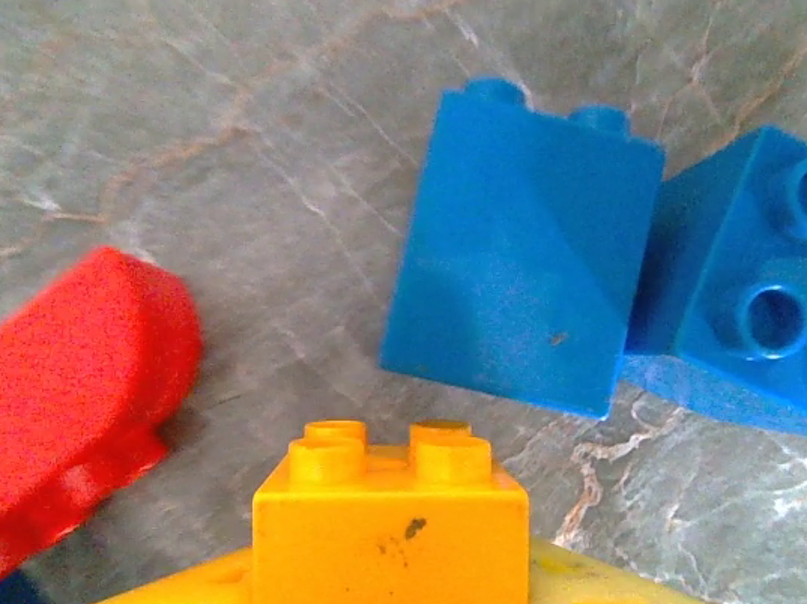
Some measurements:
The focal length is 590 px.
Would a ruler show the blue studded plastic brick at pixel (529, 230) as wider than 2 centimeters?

yes

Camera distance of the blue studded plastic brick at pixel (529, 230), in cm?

7.8 centimeters

